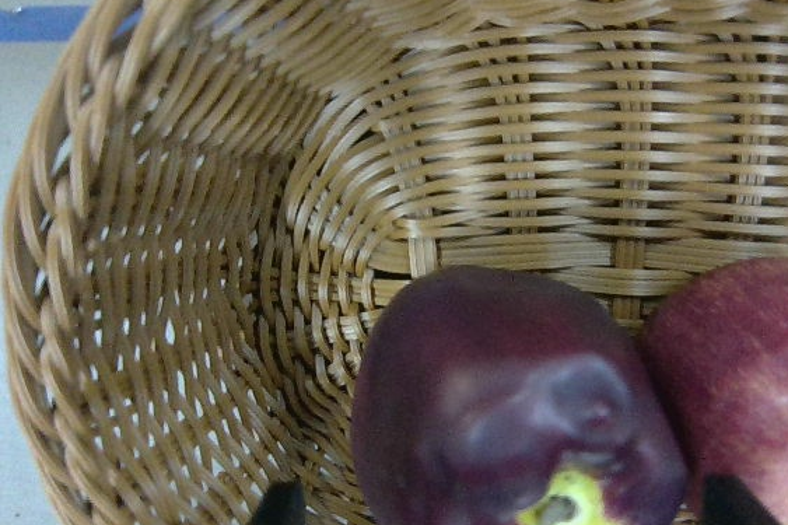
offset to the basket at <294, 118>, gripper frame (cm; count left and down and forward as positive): [+5.6, -9.4, +3.6]
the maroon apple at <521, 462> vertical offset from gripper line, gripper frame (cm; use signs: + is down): -1.8
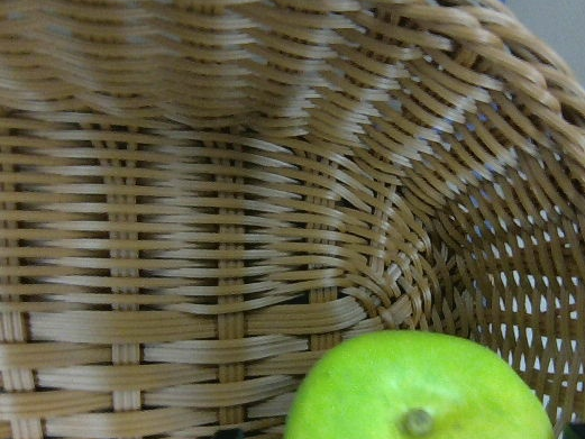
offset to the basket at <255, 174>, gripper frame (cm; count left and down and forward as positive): [+4.9, -8.1, +3.1]
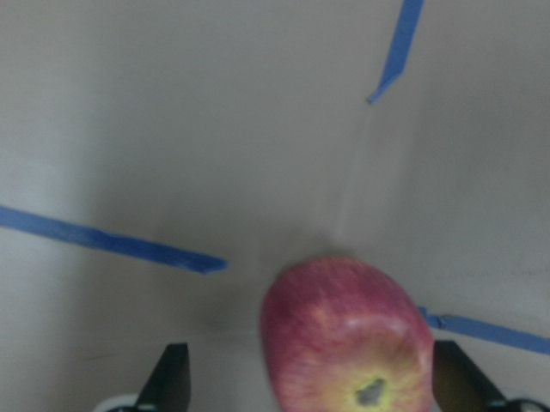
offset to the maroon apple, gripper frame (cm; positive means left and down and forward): [-1.4, -1.0, -1.3]
